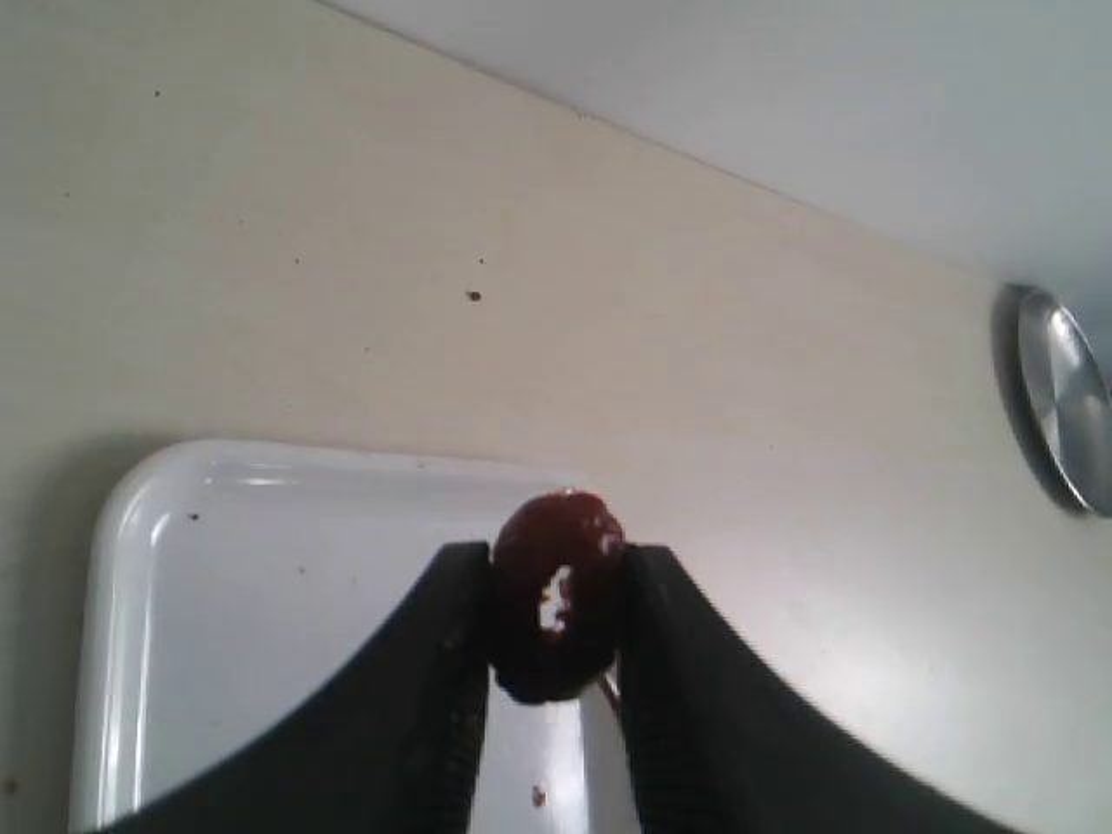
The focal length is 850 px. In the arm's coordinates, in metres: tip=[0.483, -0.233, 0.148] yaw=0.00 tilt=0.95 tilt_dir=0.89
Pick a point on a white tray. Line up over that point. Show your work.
White tray: at (271, 555)
Where the gripper would land: (164, 634)
Gap right in the image ≈ 0.028 m
Gap up in the image ≈ 0.023 m
Image right, in the arm's axes = (cos(yaw), sin(yaw)) = (cos(0.00), sin(0.00)) = (1.000, 0.000)
Image up, in the arm's axes = (-sin(yaw), cos(yaw)) = (0.000, 1.000)
Move = gap right × image right + gap up × image up = 0.028 × (1.000, 0.000) + 0.023 × (0.000, 1.000) = (0.028, 0.023) m
New position = tip + move = (0.483, -0.233) + (0.028, 0.023) = (0.511, -0.210) m
Length of the move = √(0.028² + 0.023²) = 0.036 m
Lined up to begin with (within 0.02 m)? 0.036 ≥ 0.02, so no
